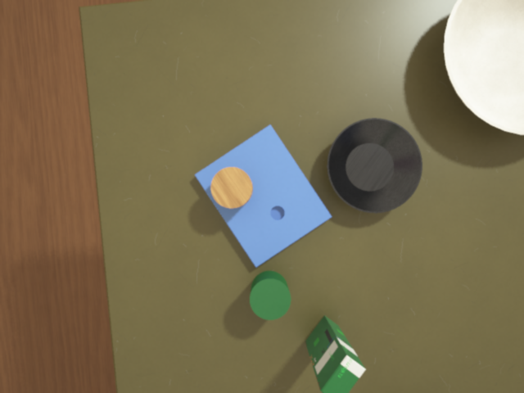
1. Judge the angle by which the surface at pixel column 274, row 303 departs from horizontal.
0°
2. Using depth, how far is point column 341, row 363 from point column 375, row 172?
17.2 cm
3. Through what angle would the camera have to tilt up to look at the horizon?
89°
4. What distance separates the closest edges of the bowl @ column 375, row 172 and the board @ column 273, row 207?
1.8 cm
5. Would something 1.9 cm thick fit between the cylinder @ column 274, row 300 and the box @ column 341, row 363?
Yes
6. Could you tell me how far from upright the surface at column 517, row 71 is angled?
90°
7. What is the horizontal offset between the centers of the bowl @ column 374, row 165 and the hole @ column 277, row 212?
9.4 cm
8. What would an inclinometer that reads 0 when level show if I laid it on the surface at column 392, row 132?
42°
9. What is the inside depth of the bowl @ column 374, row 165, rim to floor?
1.6 cm
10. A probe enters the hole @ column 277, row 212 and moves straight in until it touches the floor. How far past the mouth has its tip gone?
0.5 cm
